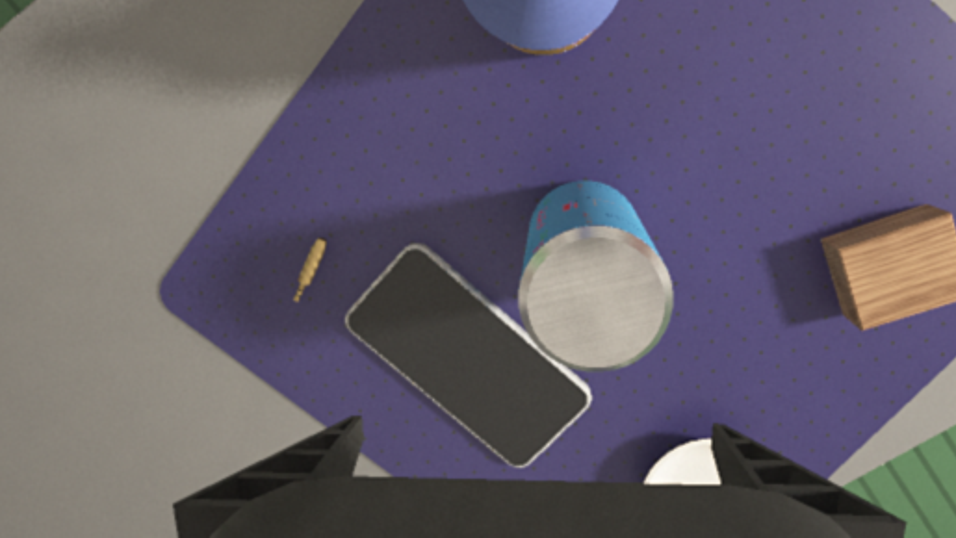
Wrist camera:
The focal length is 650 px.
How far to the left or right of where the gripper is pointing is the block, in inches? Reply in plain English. The lateral move that lines the hand up with the block is 7.9 inches right.
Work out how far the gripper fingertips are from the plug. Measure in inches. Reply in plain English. The distance separating the plug from the fingertips is 10.9 inches.
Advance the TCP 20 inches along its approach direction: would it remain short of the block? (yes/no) No.
